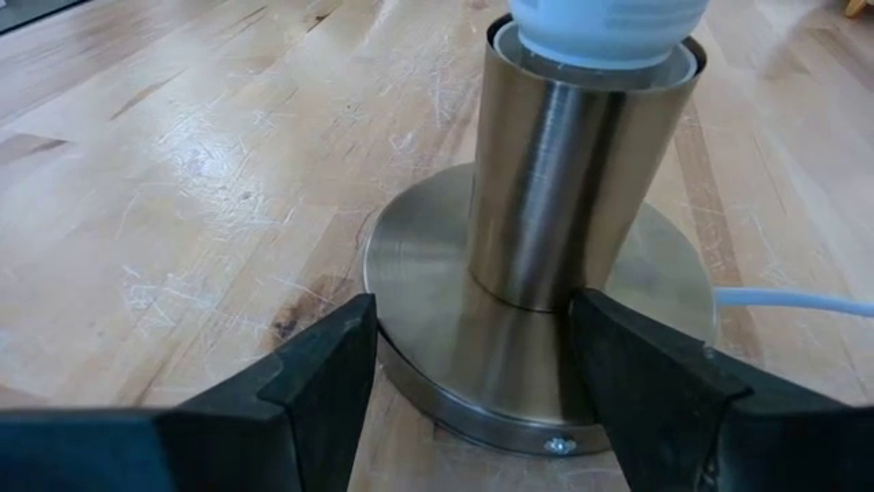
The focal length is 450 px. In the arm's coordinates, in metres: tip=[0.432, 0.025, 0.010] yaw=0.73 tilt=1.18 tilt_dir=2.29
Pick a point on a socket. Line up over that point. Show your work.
Socket: pixel (581, 190)
Going straight down, the gripper lands at: (476, 323)
Gap right in the image ≈ 0.017 m
Gap up in the image ≈ 0.004 m
Image right, in the arm's axes = (cos(yaw), sin(yaw)) = (cos(0.73), sin(0.73)) = (0.745, 0.667)
Image up, in the arm's axes = (-sin(yaw), cos(yaw)) = (-0.667, 0.745)
Move = gap right * image right + gap up * image up = 0.017 * (0.745, 0.667) + 0.004 * (-0.667, 0.745) = (0.010, 0.014) m
Target = tip + move = (0.432, 0.025) + (0.010, 0.014) = (0.442, 0.039) m
Distance to move = sqrt(0.010^2 + 0.014^2) = 0.017 m
Already lined up (within 0.02 m)? 0.017 < 0.02, so yes
